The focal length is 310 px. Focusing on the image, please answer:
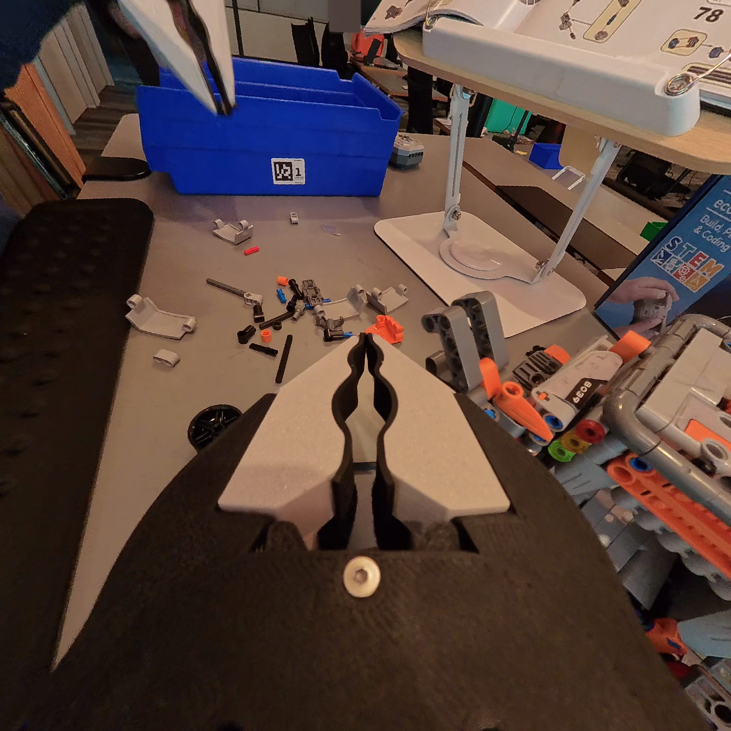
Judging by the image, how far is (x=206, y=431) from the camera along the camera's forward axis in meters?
0.178

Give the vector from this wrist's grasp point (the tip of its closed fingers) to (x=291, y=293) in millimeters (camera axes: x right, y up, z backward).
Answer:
(-70, 53, -136)

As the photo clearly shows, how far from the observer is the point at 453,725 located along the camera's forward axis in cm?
3.7

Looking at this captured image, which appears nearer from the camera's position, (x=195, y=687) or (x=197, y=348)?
(x=195, y=687)

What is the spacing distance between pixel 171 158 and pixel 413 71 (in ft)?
8.554

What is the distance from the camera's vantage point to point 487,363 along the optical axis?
116 mm

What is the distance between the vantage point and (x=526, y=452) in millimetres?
77

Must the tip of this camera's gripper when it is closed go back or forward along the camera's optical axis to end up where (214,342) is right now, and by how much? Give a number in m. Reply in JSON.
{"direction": "forward", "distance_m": 0.087}

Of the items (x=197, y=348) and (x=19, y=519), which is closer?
(x=19, y=519)

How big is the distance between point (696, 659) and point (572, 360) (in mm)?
134

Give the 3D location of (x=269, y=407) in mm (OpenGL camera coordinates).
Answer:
(-28, -12, -89)

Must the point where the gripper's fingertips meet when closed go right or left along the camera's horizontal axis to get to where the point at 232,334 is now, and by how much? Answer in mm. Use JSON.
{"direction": "left", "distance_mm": 107}

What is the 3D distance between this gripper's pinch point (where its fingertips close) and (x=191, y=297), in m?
0.196

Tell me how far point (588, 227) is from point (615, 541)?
0.506 m

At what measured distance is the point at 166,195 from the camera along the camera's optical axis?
37.1 cm

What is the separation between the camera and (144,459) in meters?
0.177

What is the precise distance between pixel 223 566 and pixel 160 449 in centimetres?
16.6

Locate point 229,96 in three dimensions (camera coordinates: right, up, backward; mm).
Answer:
(-95, 189, -215)

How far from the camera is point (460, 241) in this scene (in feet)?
1.209

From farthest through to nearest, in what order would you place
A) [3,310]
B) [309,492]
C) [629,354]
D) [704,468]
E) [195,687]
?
[3,310] → [629,354] → [704,468] → [309,492] → [195,687]

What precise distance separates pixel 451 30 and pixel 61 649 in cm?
43.0

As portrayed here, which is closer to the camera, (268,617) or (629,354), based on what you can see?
(268,617)

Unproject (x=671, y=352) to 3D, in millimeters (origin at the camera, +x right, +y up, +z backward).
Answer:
(117, 5, -117)

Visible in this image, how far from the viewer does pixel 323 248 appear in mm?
344

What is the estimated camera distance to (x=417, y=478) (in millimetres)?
70

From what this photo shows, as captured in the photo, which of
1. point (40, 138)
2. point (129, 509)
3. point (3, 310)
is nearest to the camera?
point (129, 509)

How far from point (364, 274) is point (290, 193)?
0.619 feet
